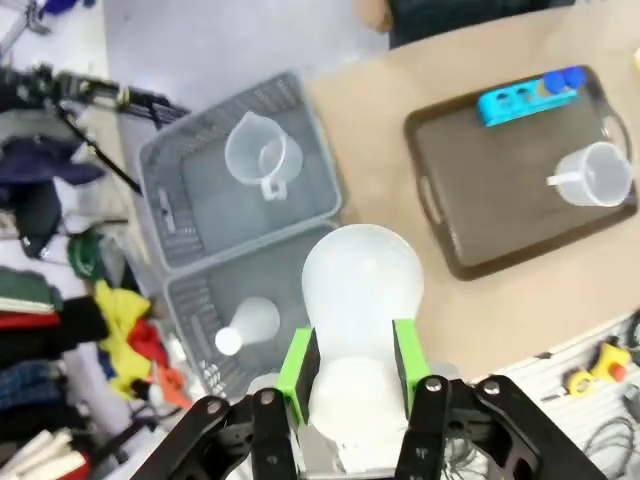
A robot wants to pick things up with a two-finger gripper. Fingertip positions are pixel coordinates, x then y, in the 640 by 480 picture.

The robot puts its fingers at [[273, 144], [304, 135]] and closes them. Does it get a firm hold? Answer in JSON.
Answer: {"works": true}

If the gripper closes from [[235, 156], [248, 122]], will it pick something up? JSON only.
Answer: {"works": false, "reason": "too_narrow"}

